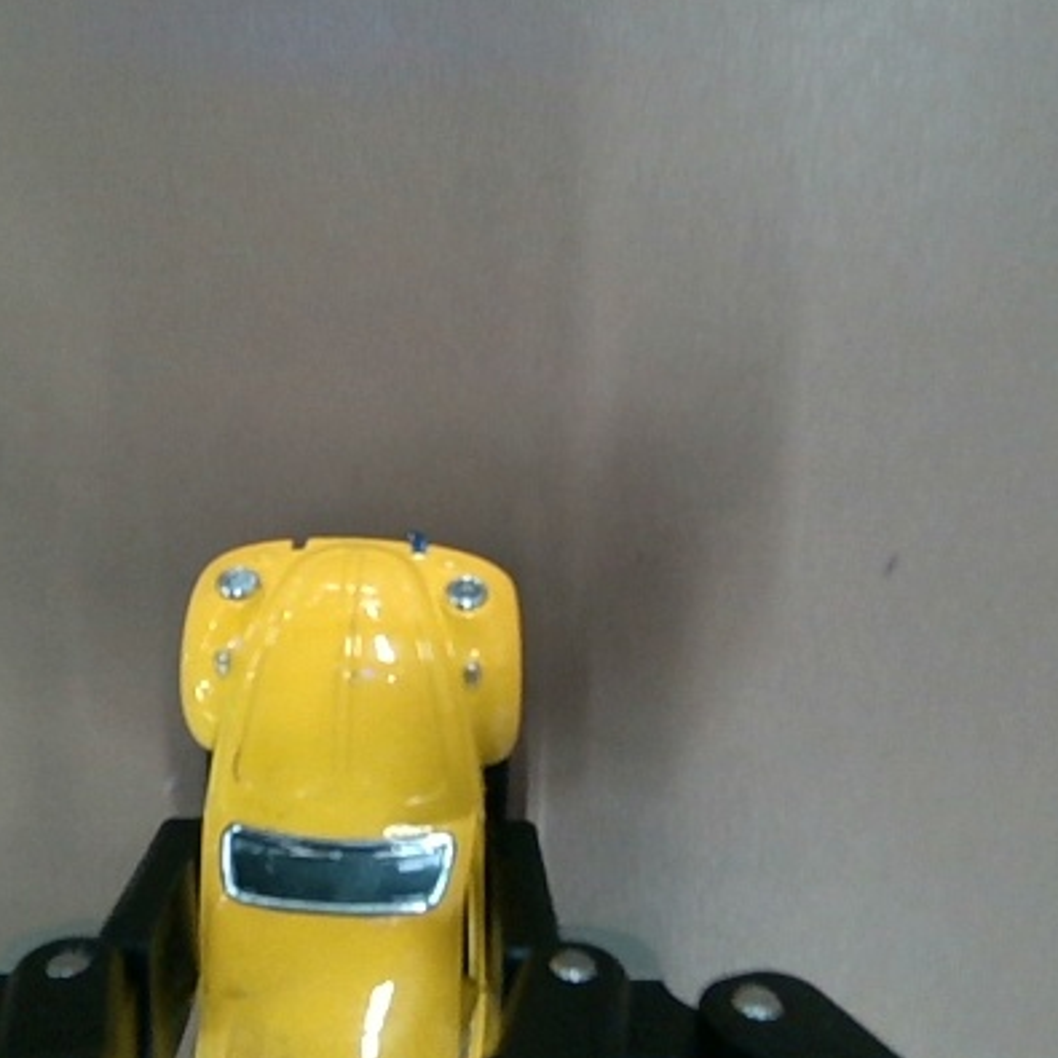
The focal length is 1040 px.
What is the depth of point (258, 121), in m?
0.142
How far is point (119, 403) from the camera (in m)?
0.152
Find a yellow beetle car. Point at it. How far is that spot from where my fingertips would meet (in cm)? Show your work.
Where the fingertips would meet: at (353, 879), depth ≈ 16.4 cm
Yellow beetle car: at (352, 665), depth ≈ 13.0 cm
Ahead = object depth - fingertip depth = 13.0 - 16.4 = -3.4 cm
Right of the fingertips ≈ 0.2 cm
Down from the fingertips ≈ -3.9 cm
Distance = √(ahead² + right² + down²) = √((-3.4)² + 0.2² + (-3.9)²) = 5.2 cm
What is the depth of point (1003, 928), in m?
0.147
